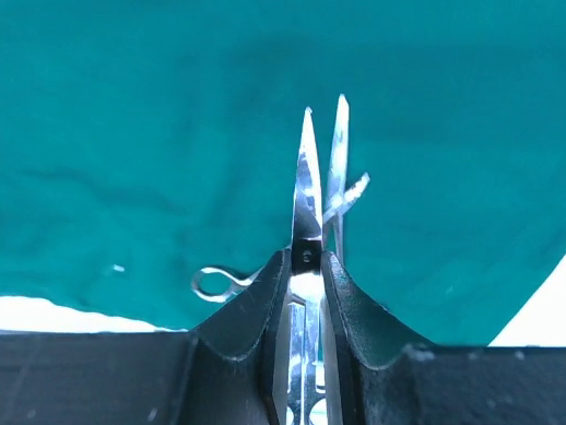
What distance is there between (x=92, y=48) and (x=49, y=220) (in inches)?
4.40

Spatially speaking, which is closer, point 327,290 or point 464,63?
point 327,290

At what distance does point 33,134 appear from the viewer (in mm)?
212

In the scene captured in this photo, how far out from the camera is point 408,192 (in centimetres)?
20.5

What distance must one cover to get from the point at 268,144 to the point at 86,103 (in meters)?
0.083

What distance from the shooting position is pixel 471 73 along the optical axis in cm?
16.5

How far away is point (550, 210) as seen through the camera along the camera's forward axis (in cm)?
20.0

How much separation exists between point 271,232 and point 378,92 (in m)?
0.094

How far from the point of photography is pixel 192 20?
0.551ft

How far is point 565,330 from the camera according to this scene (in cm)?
25.6

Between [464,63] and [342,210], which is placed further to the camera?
[342,210]

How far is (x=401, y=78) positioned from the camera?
0.558ft

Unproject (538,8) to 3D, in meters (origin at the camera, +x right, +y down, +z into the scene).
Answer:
(0.092, -0.074, 0.147)

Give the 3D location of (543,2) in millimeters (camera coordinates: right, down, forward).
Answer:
(93, -75, 146)

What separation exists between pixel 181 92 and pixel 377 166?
93mm

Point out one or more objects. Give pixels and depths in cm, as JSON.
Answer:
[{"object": "scissors", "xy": [304, 192], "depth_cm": 15.6}, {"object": "cloth", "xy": [117, 84], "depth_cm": 19.0}]

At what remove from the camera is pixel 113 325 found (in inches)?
12.18

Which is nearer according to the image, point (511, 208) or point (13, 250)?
point (511, 208)
